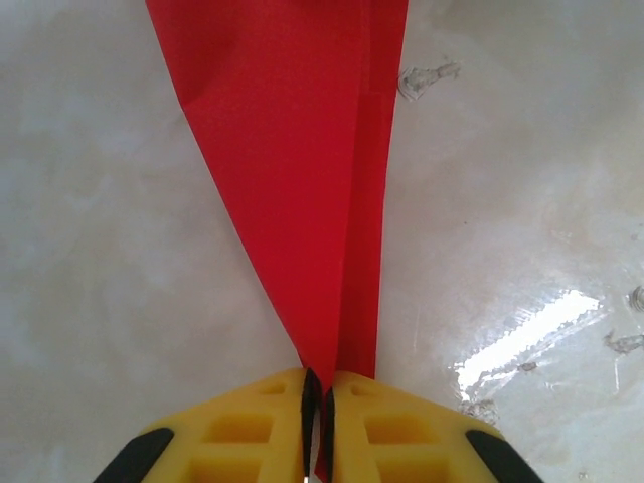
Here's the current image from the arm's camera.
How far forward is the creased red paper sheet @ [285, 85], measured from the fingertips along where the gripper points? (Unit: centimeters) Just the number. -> 2.9
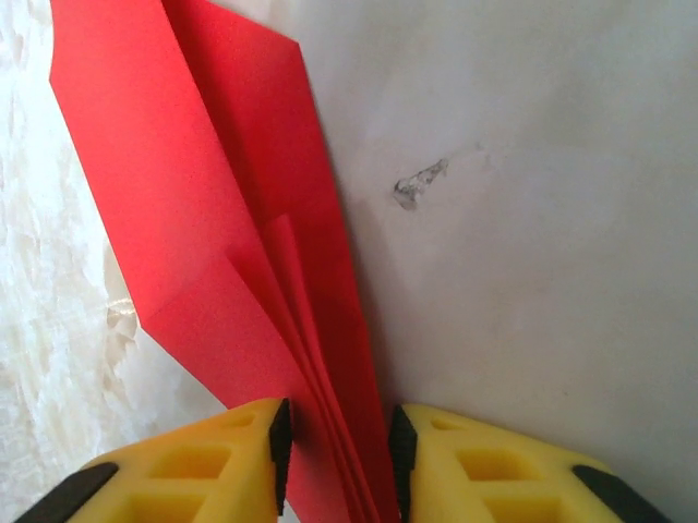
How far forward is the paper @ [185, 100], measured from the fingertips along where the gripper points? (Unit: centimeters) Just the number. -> 4.5
